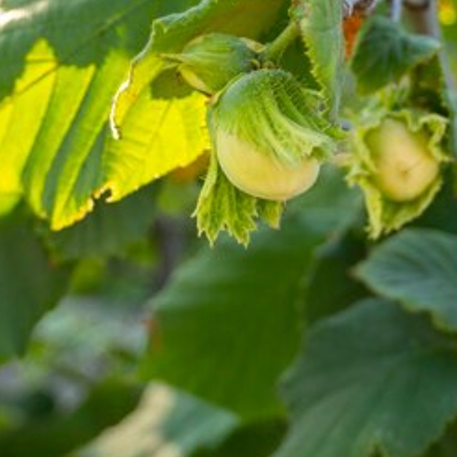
estimated depth of the green leaf at (73, 69) - 33 cm
estimated depth of the leafy husk around nut at (261, 151) - 27 cm
estimated depth of pixel (47, 253) - 39 cm
estimated depth of pixel (368, 80) - 32 cm
estimated depth of pixel (43, 12) - 33 cm
estimated depth of pixel (69, 147) - 33 cm
measured distance the green leaf at (73, 69) to the leafy husk around nut at (261, 151) - 8 cm
